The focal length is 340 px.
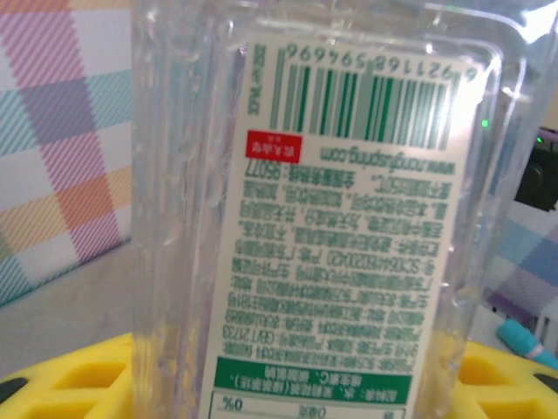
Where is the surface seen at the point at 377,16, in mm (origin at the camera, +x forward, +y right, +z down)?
(53, 16, -31)

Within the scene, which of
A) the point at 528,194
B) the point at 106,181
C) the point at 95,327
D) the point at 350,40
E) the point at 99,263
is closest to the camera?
the point at 350,40

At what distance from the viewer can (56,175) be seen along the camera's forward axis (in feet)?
1.801

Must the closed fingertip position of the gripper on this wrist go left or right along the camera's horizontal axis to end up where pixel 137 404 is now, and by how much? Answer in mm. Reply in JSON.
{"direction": "left", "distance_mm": 24}

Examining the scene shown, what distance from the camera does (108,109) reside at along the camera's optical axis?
1.836 ft

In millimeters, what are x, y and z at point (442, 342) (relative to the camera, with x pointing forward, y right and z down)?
(61, 30, 24)

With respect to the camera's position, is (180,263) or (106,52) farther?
(106,52)

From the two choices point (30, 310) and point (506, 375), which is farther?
point (30, 310)

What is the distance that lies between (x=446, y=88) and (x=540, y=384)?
5.4 cm

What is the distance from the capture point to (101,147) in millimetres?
585

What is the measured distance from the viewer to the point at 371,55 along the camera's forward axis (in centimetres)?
5.3

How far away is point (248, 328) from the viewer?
0.058 m

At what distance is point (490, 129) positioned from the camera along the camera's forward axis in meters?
0.057

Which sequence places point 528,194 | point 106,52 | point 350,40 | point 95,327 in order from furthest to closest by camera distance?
point 95,327
point 106,52
point 528,194
point 350,40

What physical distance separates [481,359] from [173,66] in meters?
0.080

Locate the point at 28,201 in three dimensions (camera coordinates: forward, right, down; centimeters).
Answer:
(53.6, -38.9, -1.5)

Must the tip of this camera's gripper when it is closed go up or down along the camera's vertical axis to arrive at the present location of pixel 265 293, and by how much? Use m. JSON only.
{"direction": "up", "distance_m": 0.021}

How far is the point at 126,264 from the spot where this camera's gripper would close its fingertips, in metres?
0.655

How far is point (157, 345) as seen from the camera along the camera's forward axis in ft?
0.206

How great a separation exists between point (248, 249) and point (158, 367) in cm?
2.9

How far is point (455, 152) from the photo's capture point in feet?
0.183

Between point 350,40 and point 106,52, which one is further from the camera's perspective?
point 106,52

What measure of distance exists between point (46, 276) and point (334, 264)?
728mm

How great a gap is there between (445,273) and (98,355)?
6.8cm

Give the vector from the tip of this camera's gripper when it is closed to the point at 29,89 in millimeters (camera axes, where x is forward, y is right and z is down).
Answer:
(368, -334, -200)

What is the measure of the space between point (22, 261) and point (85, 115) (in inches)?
10.85

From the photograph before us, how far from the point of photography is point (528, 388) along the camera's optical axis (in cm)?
5.9
